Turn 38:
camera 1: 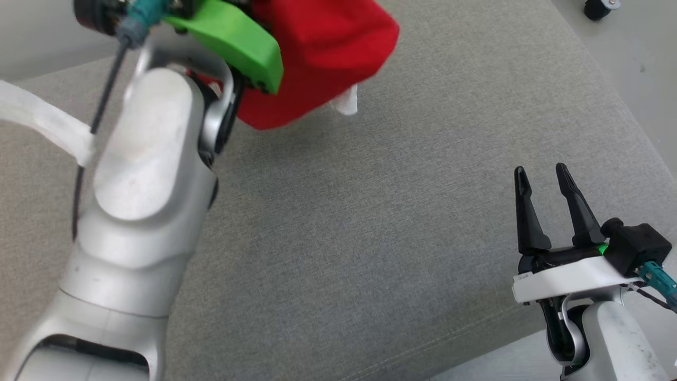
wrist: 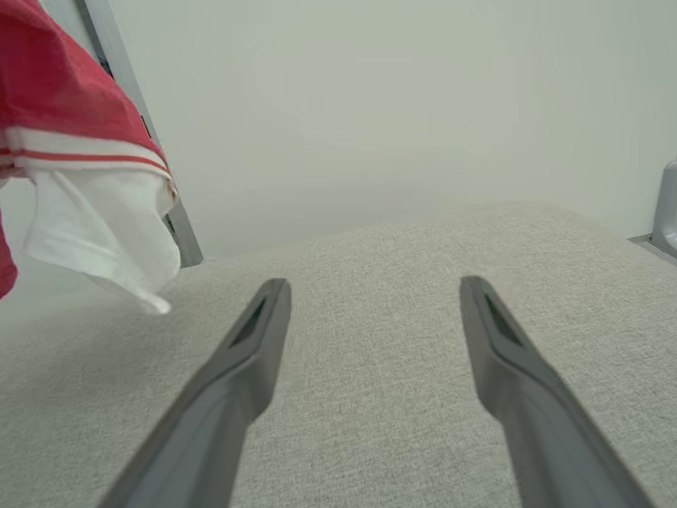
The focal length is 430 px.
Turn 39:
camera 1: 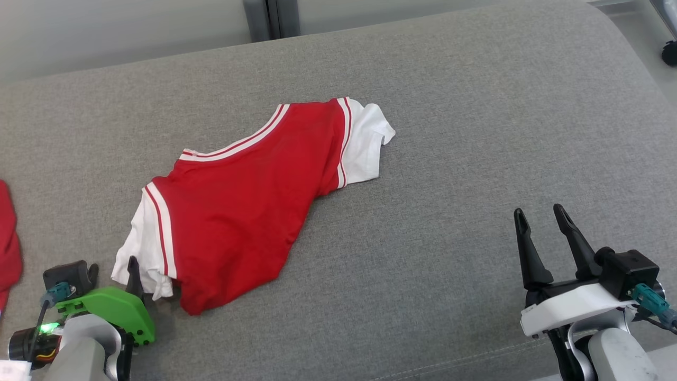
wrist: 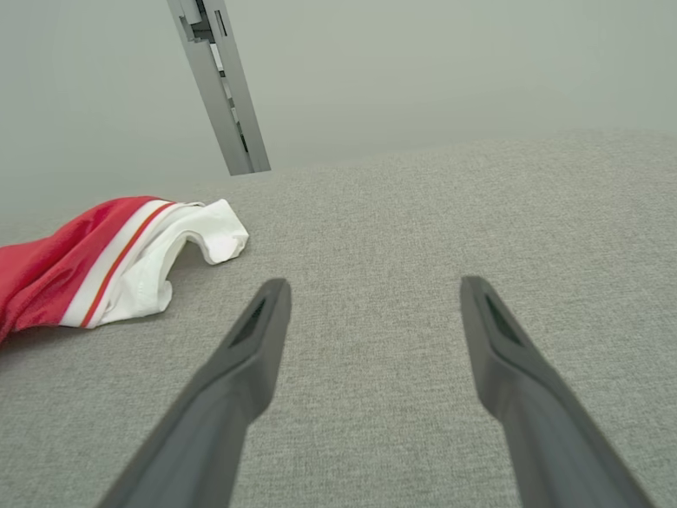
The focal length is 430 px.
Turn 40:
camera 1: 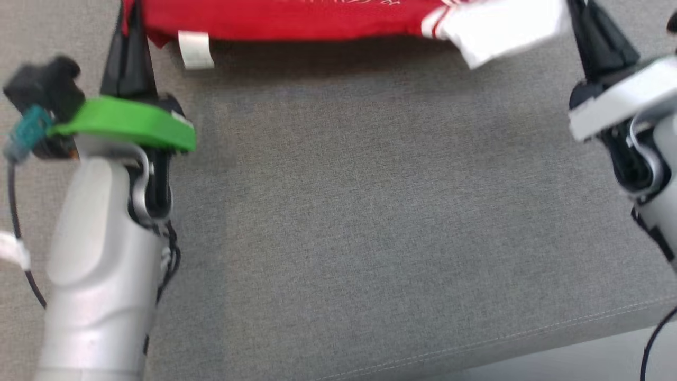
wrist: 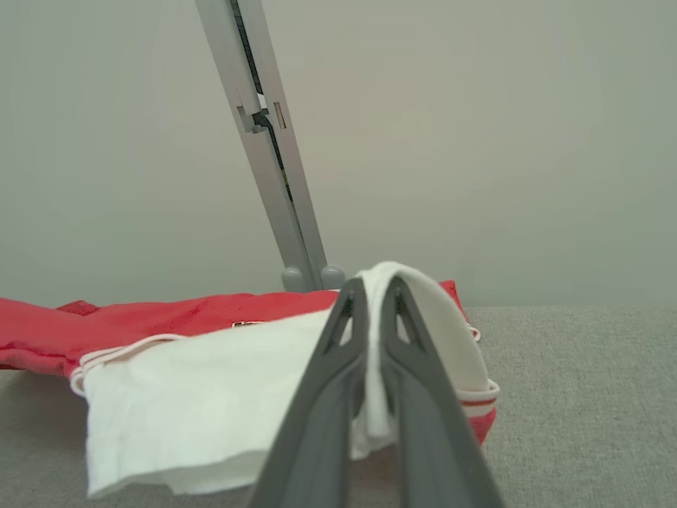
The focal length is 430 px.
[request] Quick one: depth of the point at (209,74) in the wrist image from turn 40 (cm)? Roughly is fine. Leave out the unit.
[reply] 57
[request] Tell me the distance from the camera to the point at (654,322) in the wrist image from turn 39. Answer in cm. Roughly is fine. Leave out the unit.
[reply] 21
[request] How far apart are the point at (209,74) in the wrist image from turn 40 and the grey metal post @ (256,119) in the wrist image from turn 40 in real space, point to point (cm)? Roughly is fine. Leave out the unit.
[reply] 8
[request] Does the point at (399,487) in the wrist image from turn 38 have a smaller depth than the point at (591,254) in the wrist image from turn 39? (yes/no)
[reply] Yes.
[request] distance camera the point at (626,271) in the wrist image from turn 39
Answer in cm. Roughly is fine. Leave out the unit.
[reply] 24
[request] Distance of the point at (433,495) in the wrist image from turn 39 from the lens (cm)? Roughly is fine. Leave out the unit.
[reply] 16
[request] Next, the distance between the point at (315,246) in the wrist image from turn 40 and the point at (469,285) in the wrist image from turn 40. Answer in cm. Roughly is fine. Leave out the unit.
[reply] 24
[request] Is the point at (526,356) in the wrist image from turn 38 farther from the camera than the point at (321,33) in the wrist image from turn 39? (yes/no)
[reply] No.
